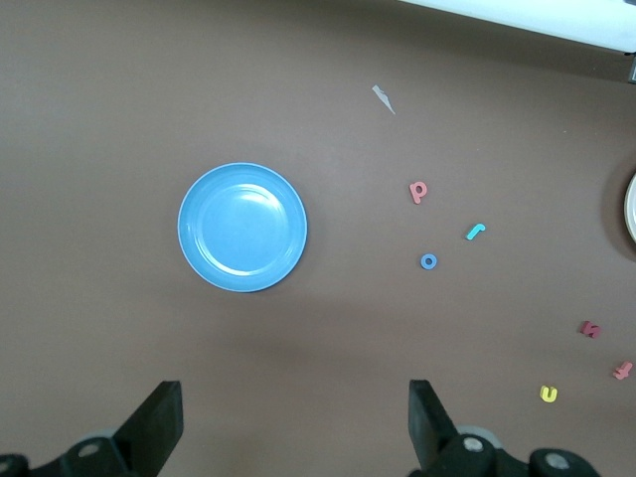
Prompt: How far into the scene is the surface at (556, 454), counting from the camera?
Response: 95 mm

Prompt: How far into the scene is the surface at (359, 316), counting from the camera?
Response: 624 mm

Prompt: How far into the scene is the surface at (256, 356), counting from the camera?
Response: 626 mm

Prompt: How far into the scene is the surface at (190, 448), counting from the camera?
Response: 636 mm

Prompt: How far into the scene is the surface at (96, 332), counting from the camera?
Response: 621 mm

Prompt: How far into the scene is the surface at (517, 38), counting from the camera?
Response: 593 mm

